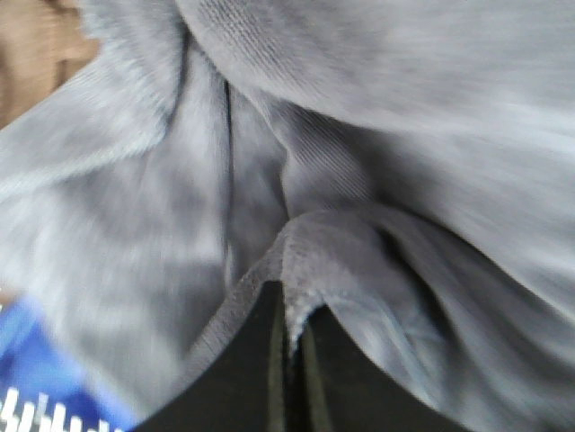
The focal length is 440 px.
Which is farther from the spot the photo was taken from, the bright blue cloth seen at (35, 361) or the dark navy-grey towel seen at (358, 162)? Use a full sentence.
Between the bright blue cloth seen at (35, 361) and the dark navy-grey towel seen at (358, 162), the greater distance from the camera belongs to the bright blue cloth.
What's the range from the camera to the spot at pixel (181, 78)? Use a full sentence.
In camera coordinates, the spot at pixel (181, 78) has a depth of 6 inches.
I want to know how far the brown cloth seen at (35, 54) is from the camera. Use a full sentence.
The camera is separated from the brown cloth seen at (35, 54) by 8 inches.
Measured from the camera, is the spot at pixel (395, 194) farther than the spot at pixel (339, 325)? (Y/N)
Y
The spot at pixel (296, 49) closer than the spot at pixel (161, 329)? (Y/N)
Y
Not the pixel distance, the real one: how far is the dark navy-grey towel seen at (358, 162) from the bright blue cloth seen at (35, 361)? Use a full sentence.
The real-world distance between the dark navy-grey towel seen at (358, 162) and the bright blue cloth seen at (35, 361) is approximately 7 inches.
